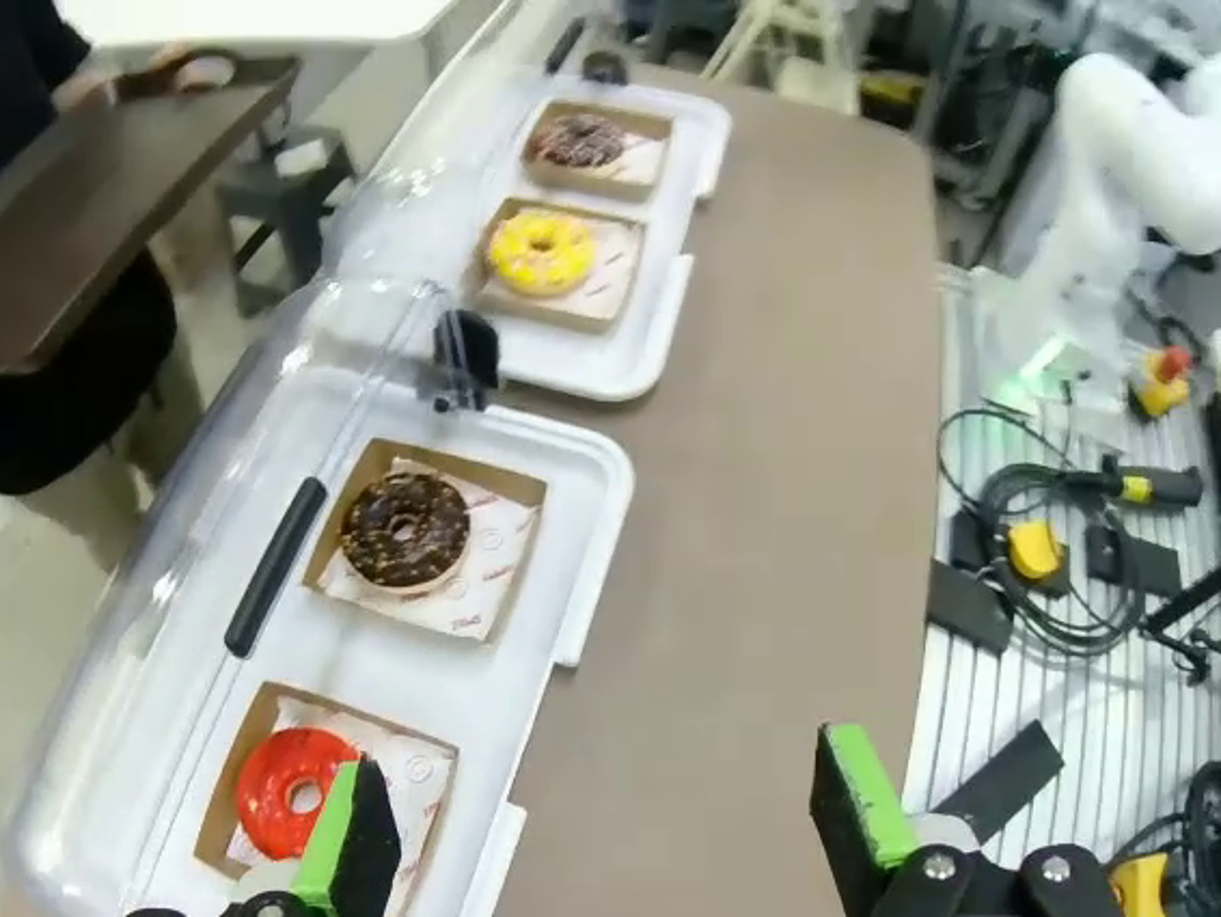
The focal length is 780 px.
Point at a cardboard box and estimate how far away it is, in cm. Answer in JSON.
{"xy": [564, 311], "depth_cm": 66.1}
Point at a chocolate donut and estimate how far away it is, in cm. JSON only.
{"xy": [406, 529], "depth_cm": 55.0}
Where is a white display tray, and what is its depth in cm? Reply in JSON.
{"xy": [80, 846], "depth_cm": 44.0}
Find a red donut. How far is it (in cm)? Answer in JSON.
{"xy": [296, 756], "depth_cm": 46.8}
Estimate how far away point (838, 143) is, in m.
0.89
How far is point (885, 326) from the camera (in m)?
0.75
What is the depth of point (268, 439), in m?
0.60
